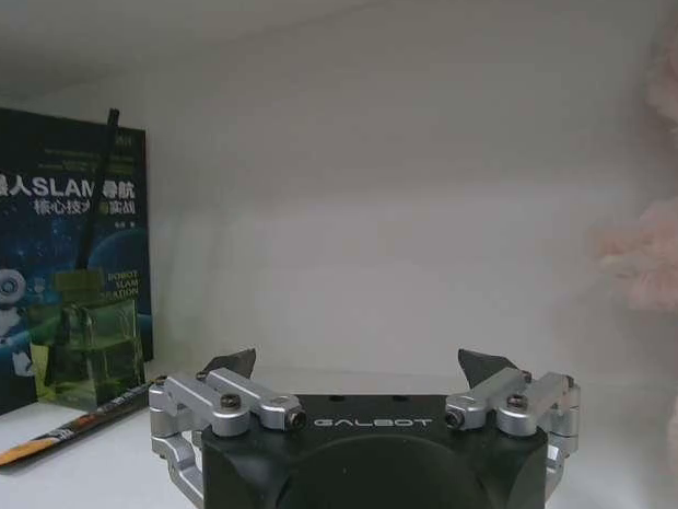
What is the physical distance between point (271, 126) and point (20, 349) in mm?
298

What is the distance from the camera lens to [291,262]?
0.412 m

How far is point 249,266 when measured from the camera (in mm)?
430

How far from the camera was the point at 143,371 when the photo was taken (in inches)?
14.91

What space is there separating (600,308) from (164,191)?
0.425 metres

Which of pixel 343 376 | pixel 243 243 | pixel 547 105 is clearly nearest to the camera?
pixel 547 105

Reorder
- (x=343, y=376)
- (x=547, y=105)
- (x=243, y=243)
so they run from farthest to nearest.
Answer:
(x=243, y=243), (x=343, y=376), (x=547, y=105)

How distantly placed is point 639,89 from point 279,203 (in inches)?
11.66

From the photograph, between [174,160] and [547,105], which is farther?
[174,160]

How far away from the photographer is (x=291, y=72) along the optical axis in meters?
0.393

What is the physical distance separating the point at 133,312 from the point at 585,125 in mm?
392

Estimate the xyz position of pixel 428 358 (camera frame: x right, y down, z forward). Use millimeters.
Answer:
(77, 90, 370)

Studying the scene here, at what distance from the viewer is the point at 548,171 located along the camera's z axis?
0.321 meters

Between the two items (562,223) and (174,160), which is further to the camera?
(174,160)

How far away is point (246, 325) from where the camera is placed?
438 millimetres

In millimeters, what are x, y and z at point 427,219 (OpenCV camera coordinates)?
(74, -29, 359)

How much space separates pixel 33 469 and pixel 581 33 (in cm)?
46.9

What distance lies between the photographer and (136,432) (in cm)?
30.2

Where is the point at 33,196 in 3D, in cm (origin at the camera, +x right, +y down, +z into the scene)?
(-27.2, -5.2, 37.8)

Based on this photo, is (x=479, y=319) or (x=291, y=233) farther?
(x=291, y=233)

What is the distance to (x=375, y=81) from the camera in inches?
14.36

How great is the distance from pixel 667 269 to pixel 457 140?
179 millimetres

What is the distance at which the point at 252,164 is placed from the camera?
41.9 centimetres
